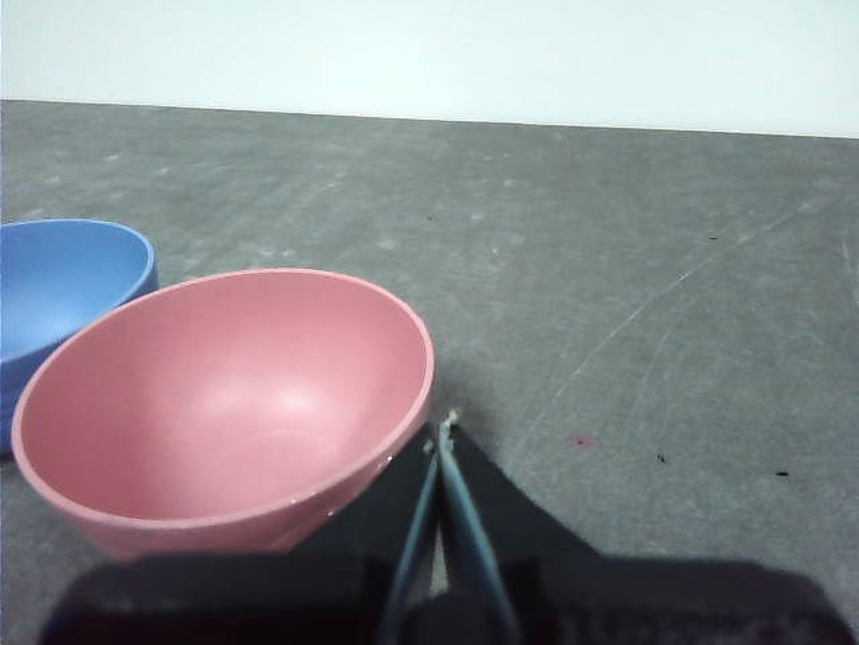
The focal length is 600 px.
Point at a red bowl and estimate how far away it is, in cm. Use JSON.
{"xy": [222, 410], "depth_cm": 29.3}
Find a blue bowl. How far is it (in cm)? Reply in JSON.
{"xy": [70, 269], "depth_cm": 35.1}
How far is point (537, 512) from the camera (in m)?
0.091
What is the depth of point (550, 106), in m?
0.732
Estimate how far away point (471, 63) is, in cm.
72.2
